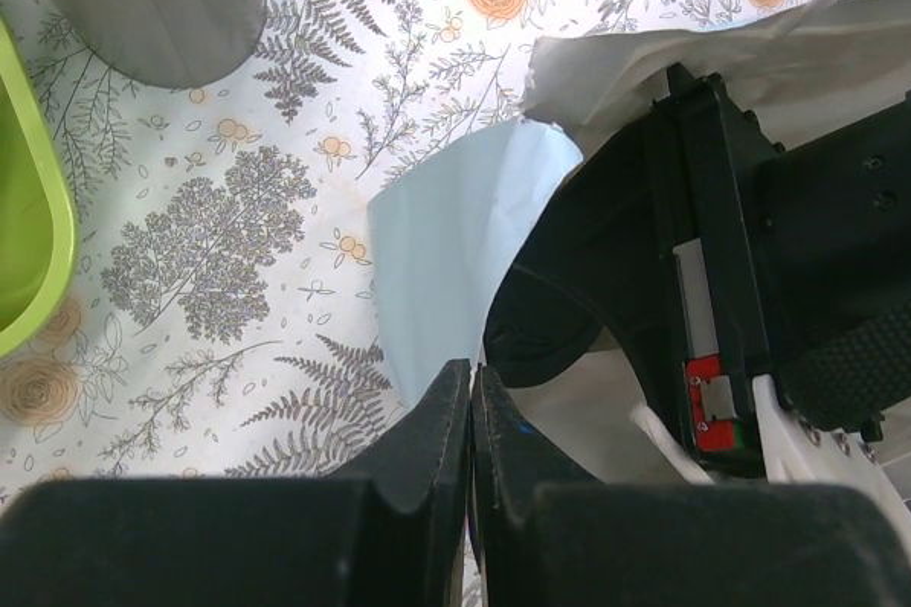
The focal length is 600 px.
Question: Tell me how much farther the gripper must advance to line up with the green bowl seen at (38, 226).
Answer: 15.2 centimeters

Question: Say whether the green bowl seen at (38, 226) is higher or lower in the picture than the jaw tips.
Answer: Higher

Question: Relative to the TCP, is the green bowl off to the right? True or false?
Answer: False

